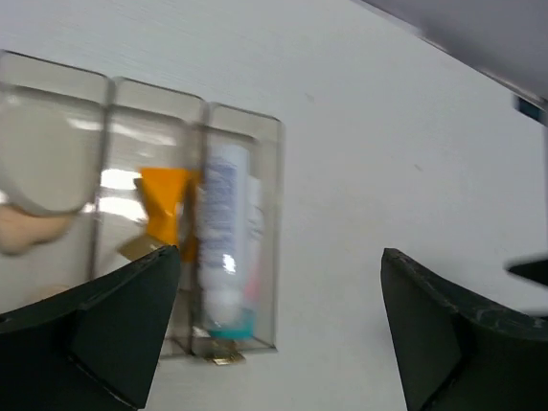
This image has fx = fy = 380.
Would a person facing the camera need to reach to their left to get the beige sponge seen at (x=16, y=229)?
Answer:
no
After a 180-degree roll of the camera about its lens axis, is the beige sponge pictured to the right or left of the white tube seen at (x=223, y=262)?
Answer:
right
